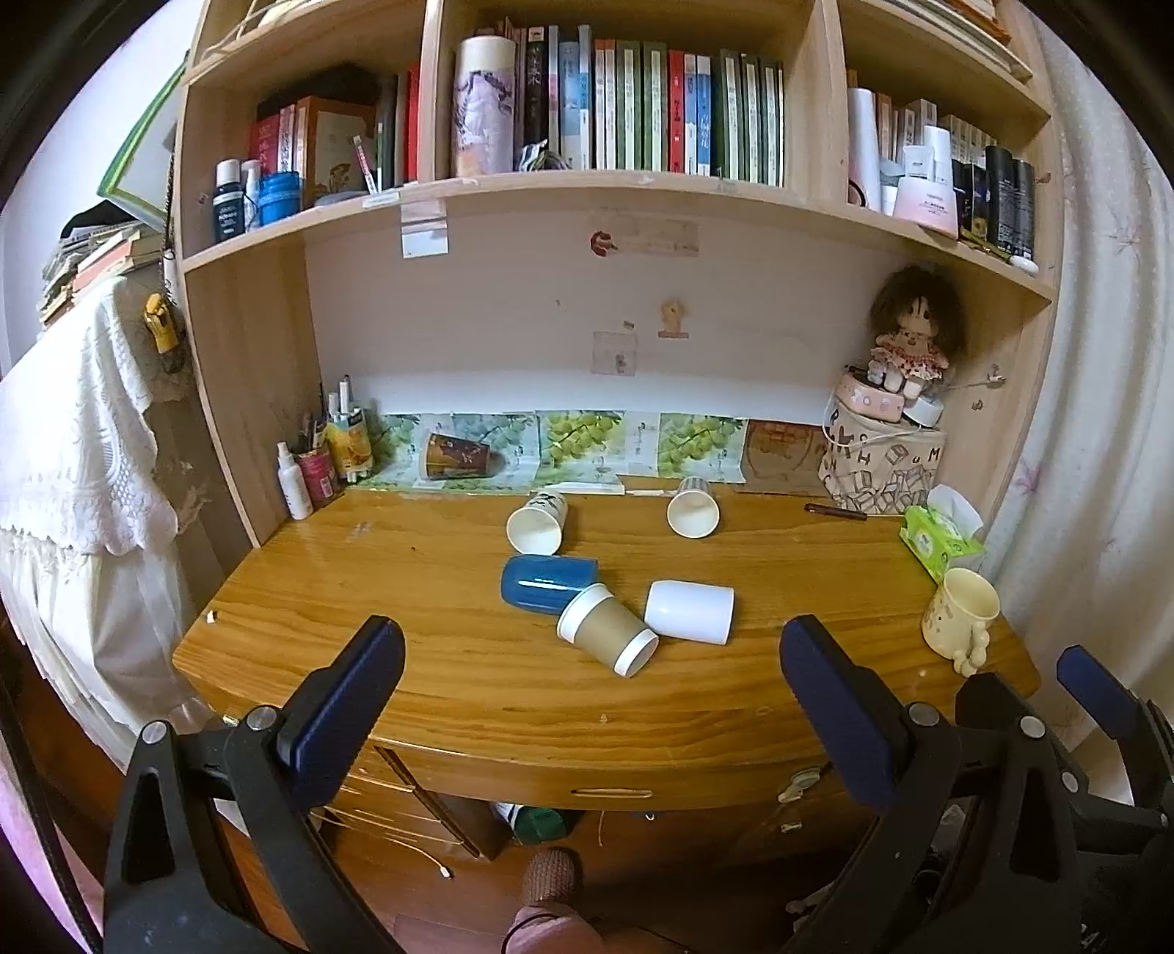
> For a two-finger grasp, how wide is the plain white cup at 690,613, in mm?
Around 61 mm, I'd say.
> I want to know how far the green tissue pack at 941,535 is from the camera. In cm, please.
Roughly 50.7 cm.
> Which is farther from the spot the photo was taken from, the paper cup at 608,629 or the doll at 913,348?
I'd go with the doll.
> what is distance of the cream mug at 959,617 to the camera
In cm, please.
Looks like 36.9 cm.
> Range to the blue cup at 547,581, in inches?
The depth is 18.7 in.
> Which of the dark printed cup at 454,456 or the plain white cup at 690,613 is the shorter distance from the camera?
The plain white cup is in front.
